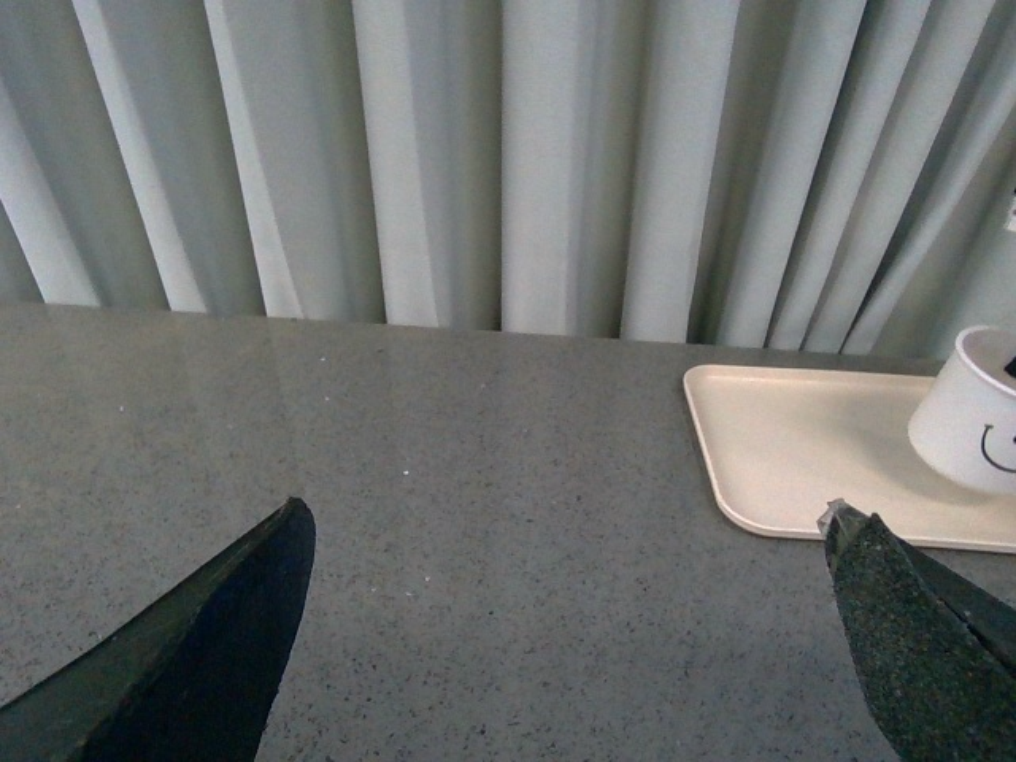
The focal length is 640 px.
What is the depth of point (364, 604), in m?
0.38
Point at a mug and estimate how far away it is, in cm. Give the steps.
Location: (961, 429)
Edge pixels: (962, 332), (962, 484)
Size in pixels = 484 - 332 = 152 px
Real size ~ 10.0 cm
Distance = focal length * real size / size in pixels = 640 * 10.0 / 152 = 42.1 cm
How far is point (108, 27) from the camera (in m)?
0.53
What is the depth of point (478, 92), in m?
0.59
